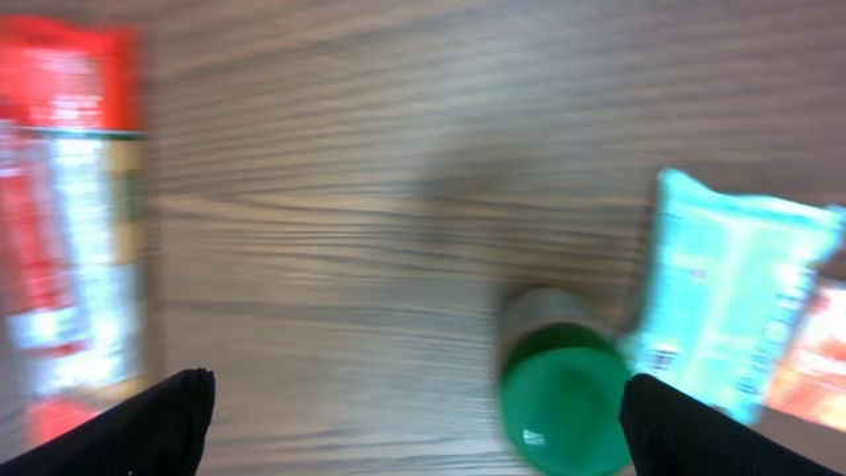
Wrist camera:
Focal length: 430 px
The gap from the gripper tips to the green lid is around 11 centimetres.
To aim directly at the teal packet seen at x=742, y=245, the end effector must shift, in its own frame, down.
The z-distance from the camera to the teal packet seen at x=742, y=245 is 22 centimetres.
